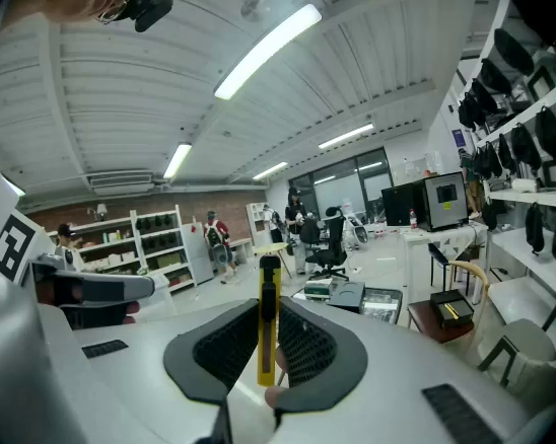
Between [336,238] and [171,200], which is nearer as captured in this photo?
[336,238]

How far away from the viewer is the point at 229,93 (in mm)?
1224

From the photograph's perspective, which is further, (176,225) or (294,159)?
(294,159)

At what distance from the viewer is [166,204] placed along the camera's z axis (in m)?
3.381

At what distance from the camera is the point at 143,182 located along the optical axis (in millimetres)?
2573

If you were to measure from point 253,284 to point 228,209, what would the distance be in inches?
110.76

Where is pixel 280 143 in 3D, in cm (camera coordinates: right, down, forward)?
(7.8, -185.4, 339.0)

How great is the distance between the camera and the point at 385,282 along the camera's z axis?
1785 mm

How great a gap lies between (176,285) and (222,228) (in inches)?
67.61

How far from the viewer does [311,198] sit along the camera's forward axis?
17.378 feet

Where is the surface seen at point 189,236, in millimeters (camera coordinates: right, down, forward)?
(-2105, 351, 3288)

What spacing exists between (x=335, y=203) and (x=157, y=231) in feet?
16.514

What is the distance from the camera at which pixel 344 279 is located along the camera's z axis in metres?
2.195

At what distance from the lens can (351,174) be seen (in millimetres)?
4429

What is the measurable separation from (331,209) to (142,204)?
161.78 inches

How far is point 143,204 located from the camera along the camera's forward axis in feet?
9.648

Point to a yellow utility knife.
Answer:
(267, 315)

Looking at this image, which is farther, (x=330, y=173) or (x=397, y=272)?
(x=330, y=173)
